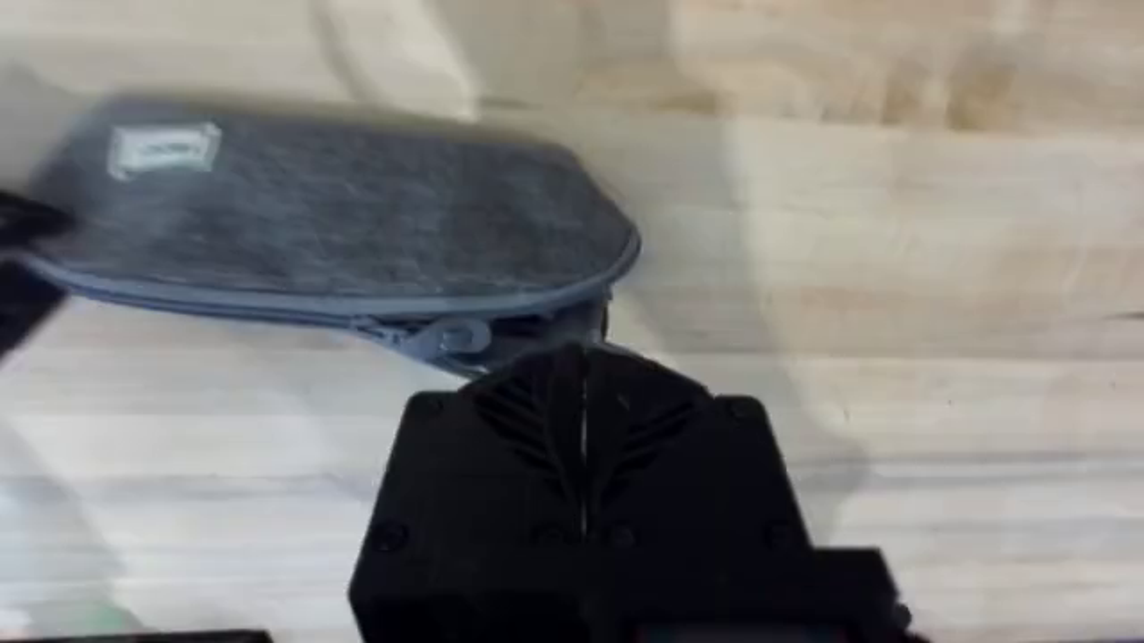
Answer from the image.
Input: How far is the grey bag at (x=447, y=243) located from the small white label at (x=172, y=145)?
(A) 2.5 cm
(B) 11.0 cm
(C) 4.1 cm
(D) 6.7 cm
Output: (B) 11.0 cm
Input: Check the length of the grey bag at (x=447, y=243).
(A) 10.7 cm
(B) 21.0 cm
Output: (B) 21.0 cm
